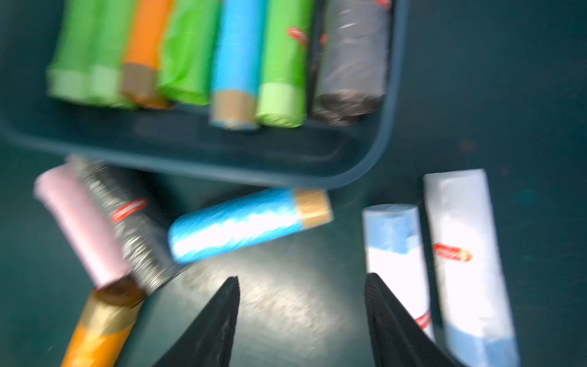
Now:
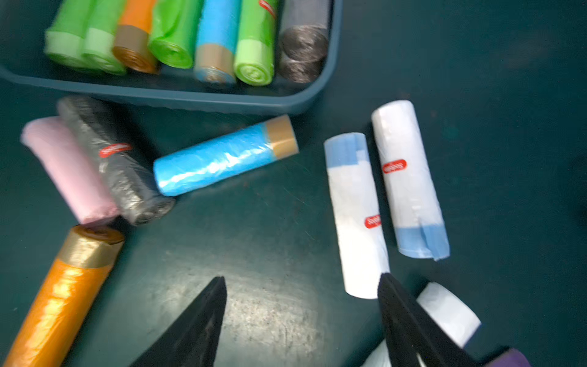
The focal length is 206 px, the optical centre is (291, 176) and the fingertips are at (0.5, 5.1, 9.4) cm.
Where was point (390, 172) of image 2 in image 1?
[447, 257]
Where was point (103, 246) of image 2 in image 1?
[123, 311]
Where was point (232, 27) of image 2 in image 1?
[254, 63]
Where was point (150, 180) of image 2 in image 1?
[168, 248]
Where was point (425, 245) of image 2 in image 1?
[488, 362]
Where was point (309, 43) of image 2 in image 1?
[355, 102]
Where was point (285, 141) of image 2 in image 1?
[317, 214]
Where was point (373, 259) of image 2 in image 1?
out of view
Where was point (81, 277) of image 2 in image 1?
[102, 343]
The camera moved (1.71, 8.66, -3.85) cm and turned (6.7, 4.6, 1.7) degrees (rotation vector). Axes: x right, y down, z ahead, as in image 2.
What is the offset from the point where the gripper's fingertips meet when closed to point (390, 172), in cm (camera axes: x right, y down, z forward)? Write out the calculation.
Match in image 1: (447, 257)
Lens distortion: small
With the camera's turn undone = (447, 257) rotated by (-6.7, -4.6, -1.7) degrees = (432, 276)
Shift in y = 276 - 172 = 104 px
Pixels from centre = 276 - 176 = 100 px
Depth = (focal length · move down - pixels from centre · move ahead) / shift = (206 · 8.66 - 100 · (-3.85)) / 104 = (1783.96 - (-385)) / 104 = 2168.96 / 104 = 20.9 cm
Right of the camera = (x - centre x) · depth / focal length = (390 - 291) · 20.9 / 206 = 10.0 cm
Down from the camera = (y - centre y) · depth / focal length = (172 - 176) · 20.9 / 206 = -0.4 cm
From the fingertips = (right, down, depth) - fingertips = (10.0, -0.4, 20.9) - (0.5, 5.1, 9.4) = (9.5, -5.5, 11.5) cm
Would the fingertips close on that exact spot? no
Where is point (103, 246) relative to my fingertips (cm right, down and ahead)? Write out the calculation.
Match in image 1: (123, 311)
Lens distortion: small
With the camera's turn undone = (123, 311) rotated by (-6.7, -4.6, -1.7) degrees = (80, 368)
Shift in y = 368 - 246 = 122 px
Pixels from centre = 368 - 176 = 192 px
Depth = (focal length · move down - pixels from centre · move ahead) / shift = (206 · 8.66 - 192 · (-3.85)) / 122 = (1783.96 - (-739.2)) / 122 = 2523.16 / 122 = 20.7 cm
Right of the camera ≈ -19.0 cm
Down from the camera ≈ 6.6 cm
From the fingertips = (right, down, depth) - fingertips = (-19.0, 6.6, 20.7) - (0.5, 5.1, 9.4) = (-19.5, 1.5, 11.3) cm
Would the fingertips close on that exact spot? no
